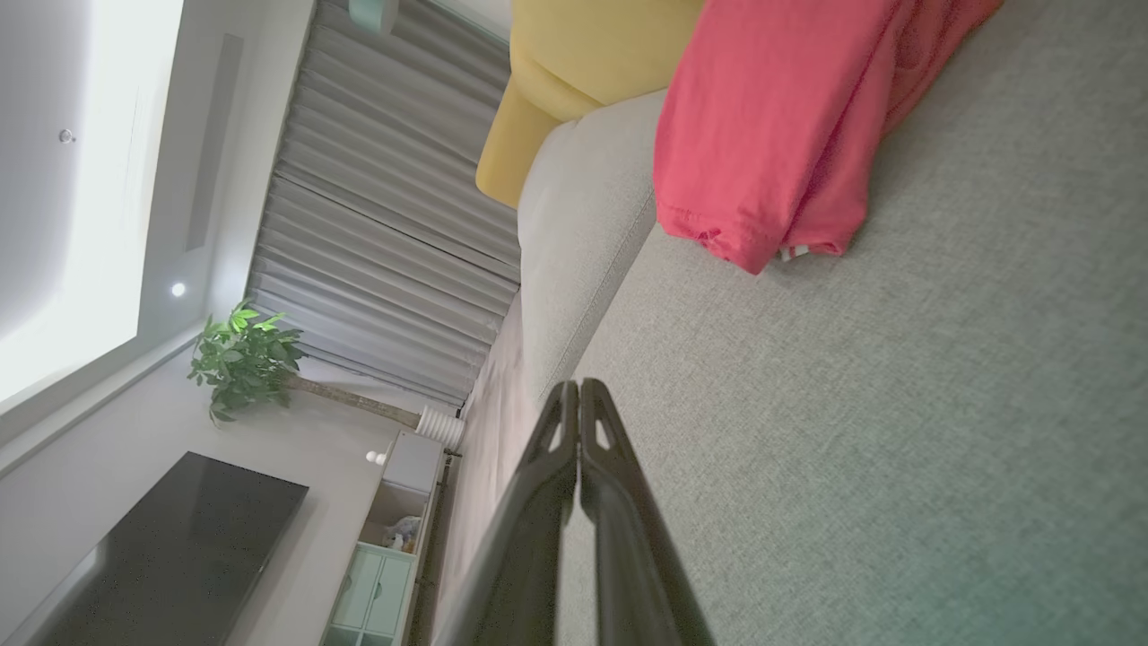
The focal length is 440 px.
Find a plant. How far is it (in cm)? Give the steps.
Pixel: (243, 359)
Endpoints: (227, 421), (260, 313)
Size in pixels = sqrt((260 - 227)**2 + (421 - 313)**2) = 113 px
True size ~ 79.2 cm
Distance from the camera = focal length * true size / size in pixels = 440 * 79.2 / 113 = 308.4 cm
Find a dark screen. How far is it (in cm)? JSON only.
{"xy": [170, 546], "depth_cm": 204.6}
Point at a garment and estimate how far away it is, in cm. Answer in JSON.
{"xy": [771, 126], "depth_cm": 19.3}
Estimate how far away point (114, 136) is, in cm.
215.5
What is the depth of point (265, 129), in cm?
309.7
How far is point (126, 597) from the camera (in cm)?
178.7
